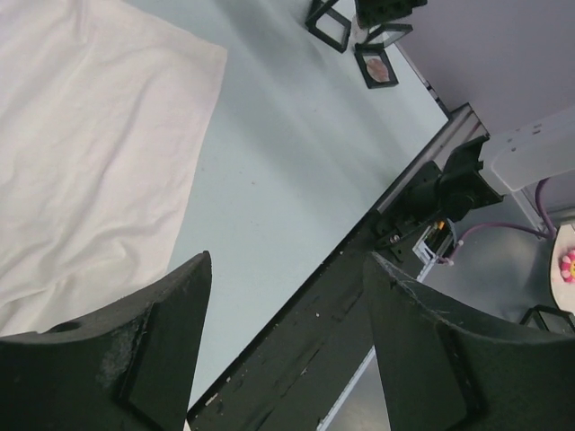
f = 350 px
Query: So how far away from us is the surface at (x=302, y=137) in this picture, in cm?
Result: Roughly 49.1 cm from the viewpoint.
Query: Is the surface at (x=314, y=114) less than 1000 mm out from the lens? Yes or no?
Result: yes
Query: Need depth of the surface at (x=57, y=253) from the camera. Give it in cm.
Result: It's 31.5 cm away.
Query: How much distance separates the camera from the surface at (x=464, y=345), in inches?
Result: About 2.5 in from the camera.
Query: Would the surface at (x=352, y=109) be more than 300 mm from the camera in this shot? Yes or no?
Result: yes
